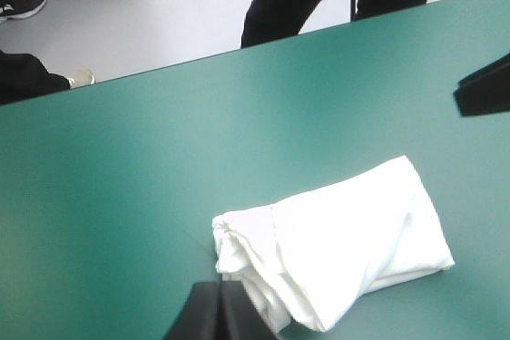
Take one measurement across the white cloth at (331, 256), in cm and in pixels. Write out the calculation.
Physical span ≈ 12.1 cm
Opposite edges: (311, 191), (348, 307)
Apparent span = √((348 - 311)² + (307 - 191)²) = 122 px
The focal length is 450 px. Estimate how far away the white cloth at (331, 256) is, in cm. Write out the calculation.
Distance from the camera = focal length · physical span / apparent span = 450 · 12.1 / 122 = 44.6 cm
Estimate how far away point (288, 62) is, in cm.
60.3
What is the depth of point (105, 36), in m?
1.722
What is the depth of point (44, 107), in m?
0.585
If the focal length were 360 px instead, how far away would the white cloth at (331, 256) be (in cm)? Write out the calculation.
Distance from the camera = focal length · physical span / apparent span = 360 · 12.1 / 122 = 35.7 cm
